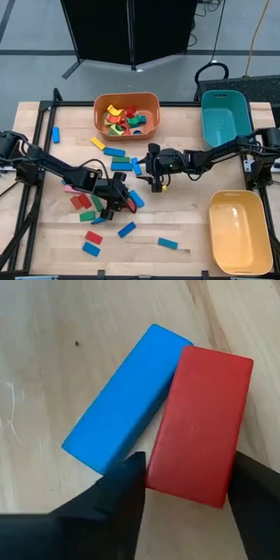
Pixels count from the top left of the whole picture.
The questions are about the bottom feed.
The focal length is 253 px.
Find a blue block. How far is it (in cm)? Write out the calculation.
Pixel: (124, 397)
Opposite edges: (84, 464), (176, 334)
Size in pixels = sqrt((176 - 84)^2 + (464 - 334)^2) = 159 px
Real size: about 7.4 cm
Depth = focal length * real size / size in pixels = 253 * 7.4 / 159 = 11.8 cm
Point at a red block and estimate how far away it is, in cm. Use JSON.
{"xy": [198, 424], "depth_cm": 9.1}
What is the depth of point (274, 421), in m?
0.123
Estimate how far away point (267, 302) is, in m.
0.141
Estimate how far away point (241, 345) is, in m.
0.135
